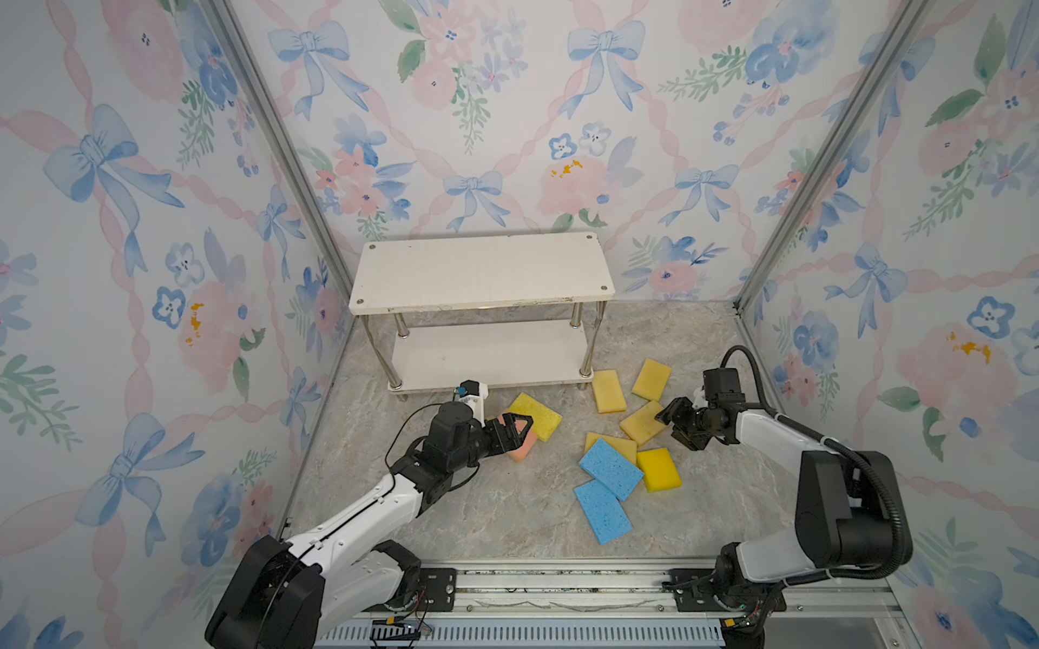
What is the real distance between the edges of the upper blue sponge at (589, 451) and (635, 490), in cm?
12.2
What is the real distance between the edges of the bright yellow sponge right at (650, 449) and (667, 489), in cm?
9.0
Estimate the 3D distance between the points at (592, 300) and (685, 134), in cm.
46.2
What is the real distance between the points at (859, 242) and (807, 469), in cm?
61.3
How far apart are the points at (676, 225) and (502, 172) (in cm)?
47.2
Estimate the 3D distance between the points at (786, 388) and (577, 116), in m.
0.863
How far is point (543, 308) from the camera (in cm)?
122.4
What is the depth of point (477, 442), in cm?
71.5
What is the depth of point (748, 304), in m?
1.236
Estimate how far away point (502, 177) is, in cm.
96.6
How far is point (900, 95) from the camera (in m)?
0.747
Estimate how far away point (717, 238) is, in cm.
109.6
